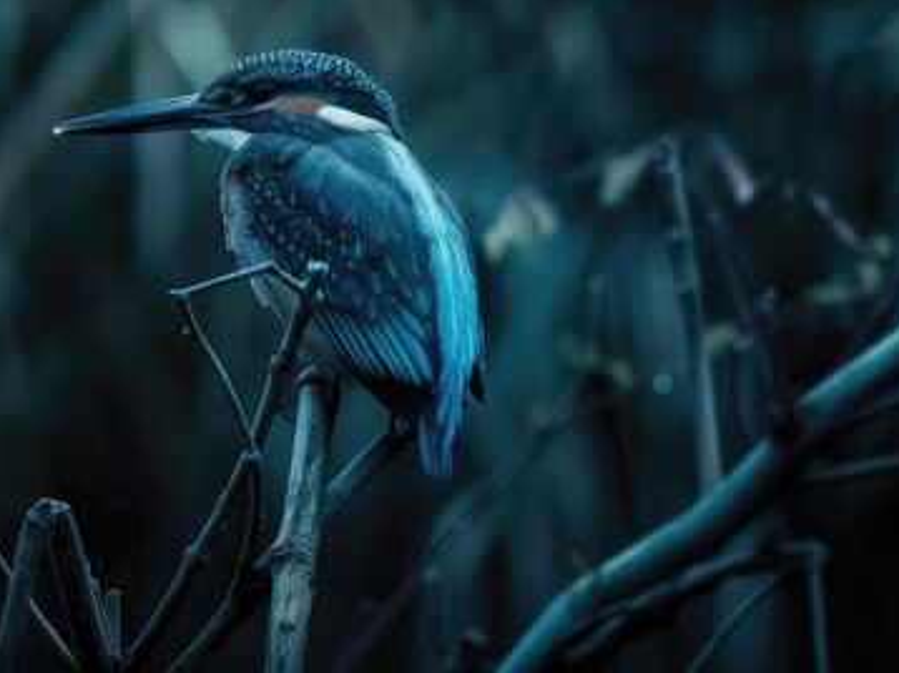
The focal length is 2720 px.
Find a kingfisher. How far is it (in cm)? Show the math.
Location: (340, 222)
Endpoints: (224, 71), (465, 403)
Size in the image = sqrt((465 - 224)^2 + (403 - 71)^2) = 410 px
True size: about 9.3 cm
Depth = focal length * true size / size in the image = 2720 * 9.3 / 410 = 61.7 cm
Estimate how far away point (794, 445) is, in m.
0.60
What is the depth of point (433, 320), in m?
0.59
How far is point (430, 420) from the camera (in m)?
0.57
